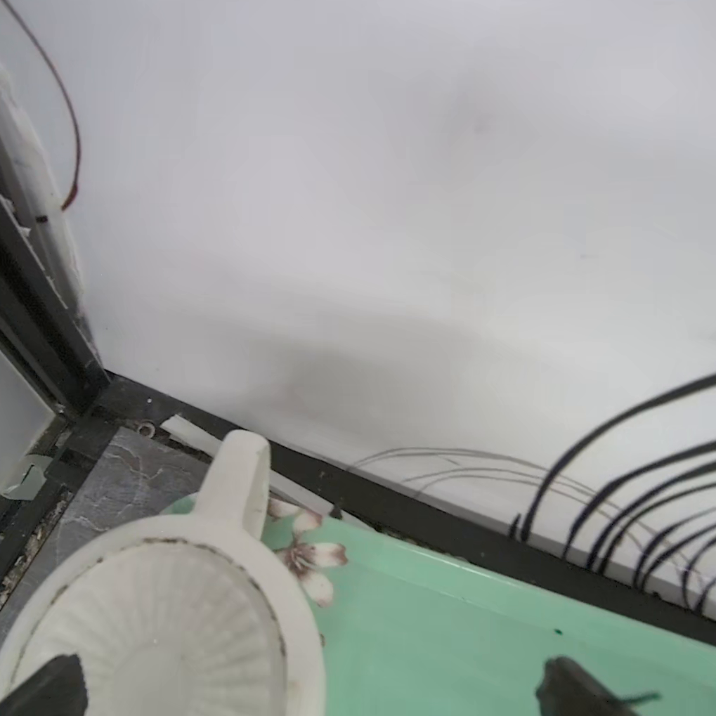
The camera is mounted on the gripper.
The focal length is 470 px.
Does reaching the green tray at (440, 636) mean moving the hand left or right? Right
How far past the fingertips, in the pointing direction, is the green tray? No need to be exact. 9 centimeters
